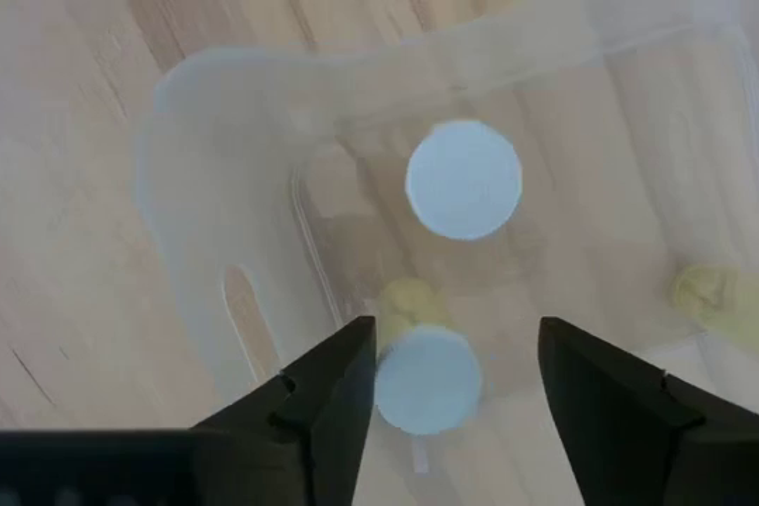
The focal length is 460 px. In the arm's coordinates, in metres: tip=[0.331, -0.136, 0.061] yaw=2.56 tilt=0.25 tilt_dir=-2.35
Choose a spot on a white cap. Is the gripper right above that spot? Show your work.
White cap: pixel (465, 173)
Going straight down, the gripper lands at: (441, 286)
Gap right in the picture ≈ -0.001 m
Gap up in the picture ≈ 0.038 m
Picture right, in the arm's axes = (cos(yaw), sin(yaw)) = (cos(2.56), sin(2.56)) = (-0.836, 0.549)
Picture up, in the arm's axes = (-sin(yaw), cos(yaw)) = (-0.549, -0.836)
Move = gap right × picture right + gap up × picture up = -0.001 × (-0.836, 0.549) + 0.038 × (-0.549, -0.836) = (-0.020, -0.032) m
Target = tip + move = (0.331, -0.136) + (-0.020, -0.032) = (0.311, -0.168) m
Length of the move = √((-0.020)² + (-0.032)²) = 0.038 m
Lined up (within 0.02 m)? 0.038 ≥ 0.02, so no
